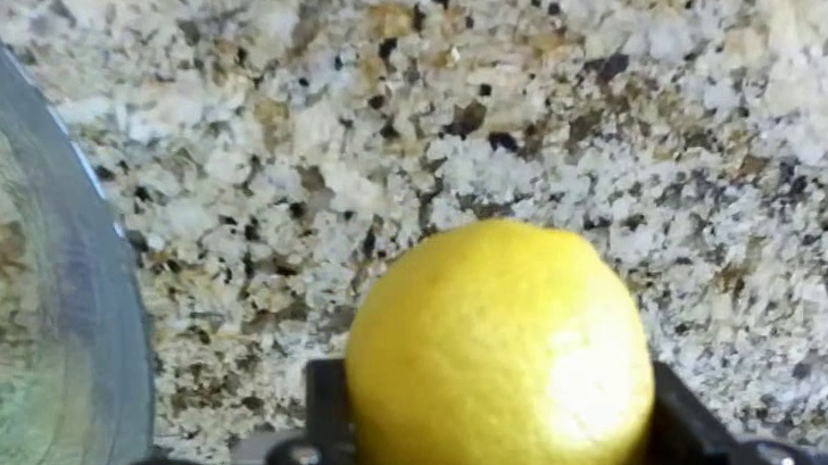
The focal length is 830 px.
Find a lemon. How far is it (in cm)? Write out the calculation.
Position in the image: (497, 362)
Opposite edges: (352, 409), (650, 365)
Size in pixels = sqrt((650 - 352)**2 + (409 - 365)**2) = 301 px
Physical size ~ 5.3 cm
Distance from the camera = focal length * physical size / size in pixels = 830 * 5.3 / 301 = 14.6 cm
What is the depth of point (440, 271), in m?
0.148
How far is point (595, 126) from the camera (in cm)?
32.2
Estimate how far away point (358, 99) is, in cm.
30.8
